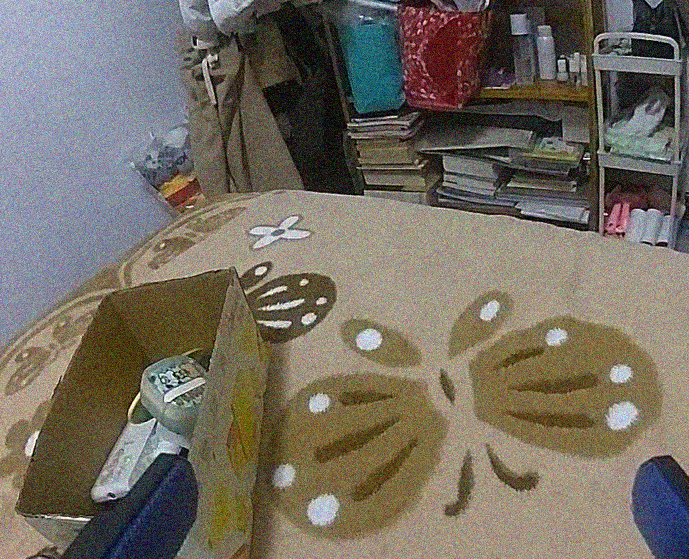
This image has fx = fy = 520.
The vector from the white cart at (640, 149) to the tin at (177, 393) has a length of one hundred six centimetres.
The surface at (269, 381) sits forty-eight centimetres from the camera.
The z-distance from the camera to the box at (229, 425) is thirty-six centimetres.
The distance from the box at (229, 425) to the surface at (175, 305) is sixteen centimetres.
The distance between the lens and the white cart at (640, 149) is ninety-eight centimetres.
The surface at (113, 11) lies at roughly one hundred thirty-four centimetres from the camera.
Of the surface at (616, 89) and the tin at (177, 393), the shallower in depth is the tin at (177, 393).
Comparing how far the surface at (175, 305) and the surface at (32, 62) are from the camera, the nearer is the surface at (175, 305).
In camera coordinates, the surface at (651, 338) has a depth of forty centimetres.
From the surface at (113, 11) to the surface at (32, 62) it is thirty-one centimetres.
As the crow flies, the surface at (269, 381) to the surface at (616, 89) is one hundred nine centimetres.
